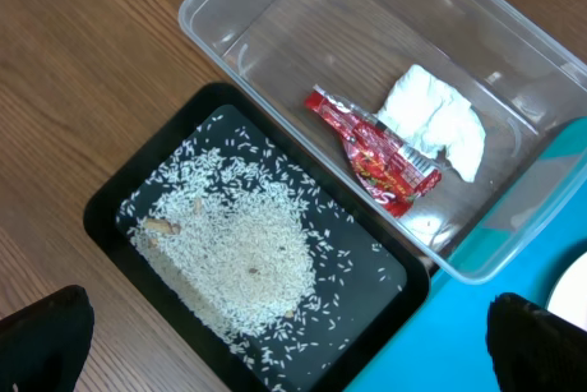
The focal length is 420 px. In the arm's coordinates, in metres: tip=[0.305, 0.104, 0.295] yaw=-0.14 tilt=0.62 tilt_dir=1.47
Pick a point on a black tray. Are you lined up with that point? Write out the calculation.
Black tray: pixel (383, 321)
Going straight down, the gripper lands at: (300, 253)
Gap right in the image ≈ 0.076 m
Gap up in the image ≈ -0.060 m
Image right, in the arm's axes = (cos(yaw), sin(yaw)) = (cos(-0.14), sin(-0.14)) = (0.990, -0.140)
Image up, in the arm's axes = (-sin(yaw), cos(yaw)) = (0.140, 0.990)
Move = gap right × image right + gap up × image up = 0.076 × (0.990, -0.140) + (-0.060) × (0.140, 0.990) = (0.067, -0.070) m
Target = tip + move = (0.305, 0.104) + (0.067, -0.070) = (0.372, 0.034) m
Length of the move = √(0.067² + (-0.070)²) = 0.097 m
Lined up (within 0.02 m)? 0.097 ≥ 0.02, so no
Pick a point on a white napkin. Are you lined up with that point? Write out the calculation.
White napkin: pixel (425, 113)
Going straight down, the gripper lands at: (300, 253)
Gap right in the image ≈ 0.112 m
Gap up in the image ≈ 0.126 m
Image right, in the arm's axes = (cos(yaw), sin(yaw)) = (cos(-0.14), sin(-0.14)) = (0.990, -0.140)
Image up, in the arm's axes = (-sin(yaw), cos(yaw)) = (0.140, 0.990)
Move = gap right × image right + gap up × image up = 0.112 × (0.990, -0.140) + 0.126 × (0.140, 0.990) = (0.129, 0.109) m
Target = tip + move = (0.305, 0.104) + (0.129, 0.109) = (0.434, 0.213) m
Length of the move = √(0.129² + 0.109²) = 0.169 m
Lined up (within 0.02 m)? 0.169 ≥ 0.02, so no
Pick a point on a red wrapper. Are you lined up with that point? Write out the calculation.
Red wrapper: pixel (397, 174)
Going straight down, the gripper lands at: (300, 253)
Gap right in the image ≈ 0.084 m
Gap up in the image ≈ 0.070 m
Image right, in the arm's axes = (cos(yaw), sin(yaw)) = (cos(-0.14), sin(-0.14)) = (0.990, -0.140)
Image up, in the arm's axes = (-sin(yaw), cos(yaw)) = (0.140, 0.990)
Move = gap right × image right + gap up × image up = 0.084 × (0.990, -0.140) + 0.070 × (0.140, 0.990) = (0.093, 0.058) m
Target = tip + move = (0.305, 0.104) + (0.093, 0.058) = (0.398, 0.162) m
Length of the move = √(0.093² + 0.058²) = 0.110 m
Lined up (within 0.02 m)? 0.110 ≥ 0.02, so no
